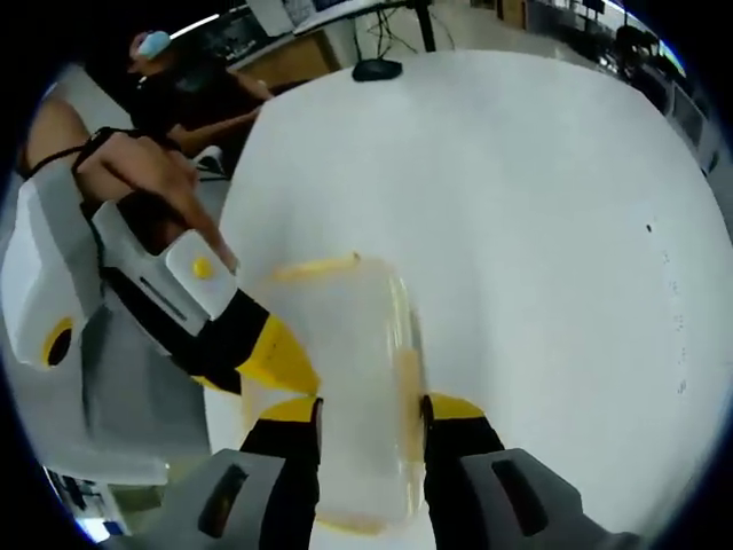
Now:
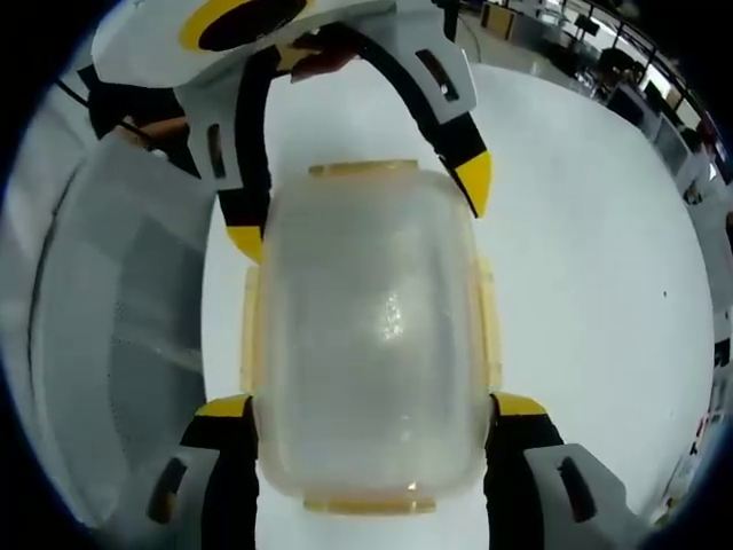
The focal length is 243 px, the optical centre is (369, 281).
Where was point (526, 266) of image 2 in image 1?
[423, 188]
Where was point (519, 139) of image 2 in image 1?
[449, 102]
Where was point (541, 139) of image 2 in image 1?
[476, 98]
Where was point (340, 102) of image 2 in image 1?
[315, 107]
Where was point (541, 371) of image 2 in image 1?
[434, 270]
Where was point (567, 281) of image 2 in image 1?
[473, 197]
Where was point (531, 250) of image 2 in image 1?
[432, 176]
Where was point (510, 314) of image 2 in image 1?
[400, 222]
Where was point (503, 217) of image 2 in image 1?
[409, 158]
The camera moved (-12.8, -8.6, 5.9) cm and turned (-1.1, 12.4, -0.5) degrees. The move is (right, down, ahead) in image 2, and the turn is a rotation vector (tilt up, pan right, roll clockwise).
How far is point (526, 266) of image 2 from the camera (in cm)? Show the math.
In image 1: (423, 188)
Lens distortion: too large to triangulate
Depth ≈ 17.7 cm
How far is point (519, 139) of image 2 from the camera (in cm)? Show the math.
In image 1: (449, 102)
Lens distortion: too large to triangulate
Depth ≈ 22.3 cm
